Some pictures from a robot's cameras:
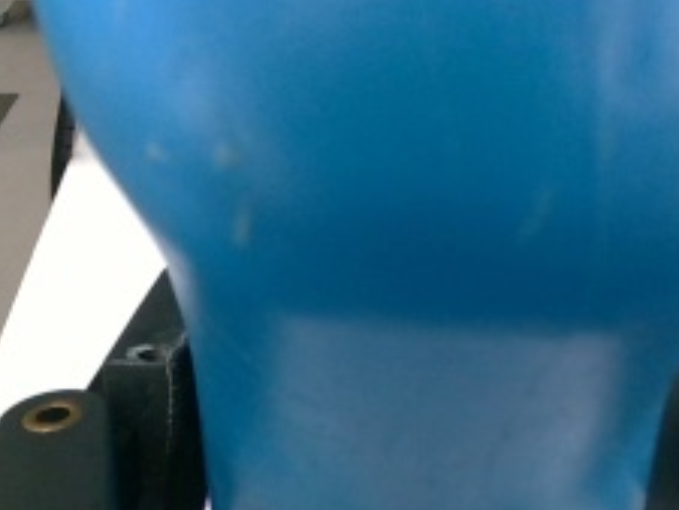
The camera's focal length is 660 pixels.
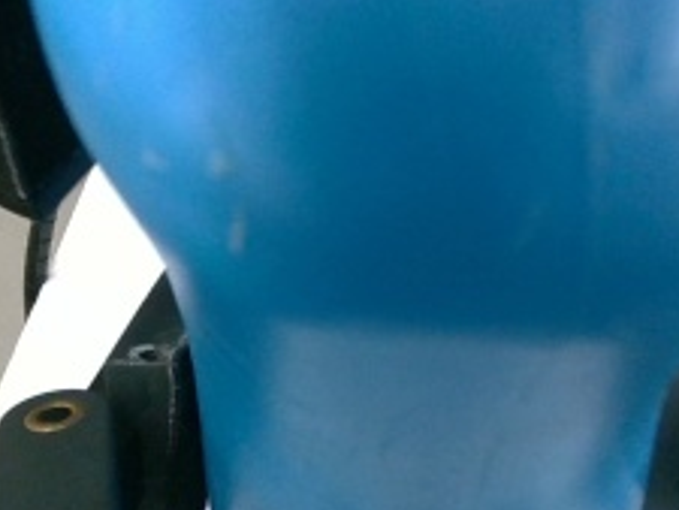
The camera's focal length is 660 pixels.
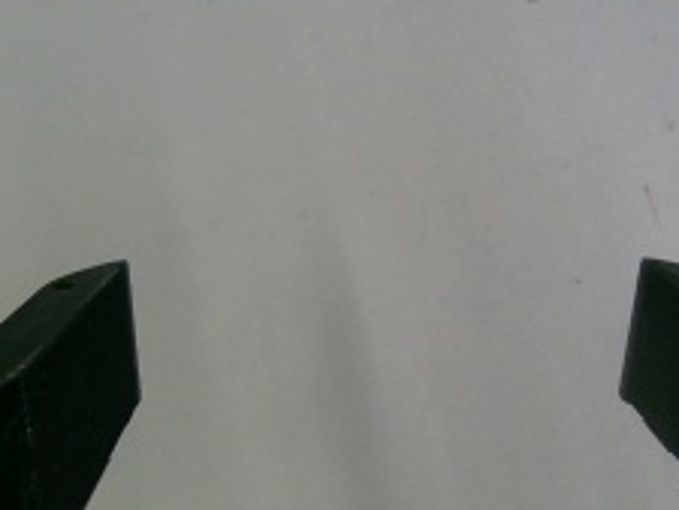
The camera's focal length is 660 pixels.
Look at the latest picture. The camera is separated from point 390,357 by twenty-two centimetres.
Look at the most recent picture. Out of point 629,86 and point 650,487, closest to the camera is point 650,487.
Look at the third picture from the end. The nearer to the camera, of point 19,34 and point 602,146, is point 602,146.
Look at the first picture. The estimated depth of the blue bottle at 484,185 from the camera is four centimetres.
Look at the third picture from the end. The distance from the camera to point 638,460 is seven centimetres.
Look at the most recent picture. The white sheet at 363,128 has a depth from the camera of twenty-four centimetres.
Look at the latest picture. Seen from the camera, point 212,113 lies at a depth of twenty-four centimetres.
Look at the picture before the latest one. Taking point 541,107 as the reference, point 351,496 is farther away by two centimetres.
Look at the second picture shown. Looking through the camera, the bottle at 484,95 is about four centimetres away.
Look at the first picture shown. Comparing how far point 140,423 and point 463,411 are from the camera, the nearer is point 463,411.
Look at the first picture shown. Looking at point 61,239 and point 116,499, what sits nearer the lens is point 116,499.
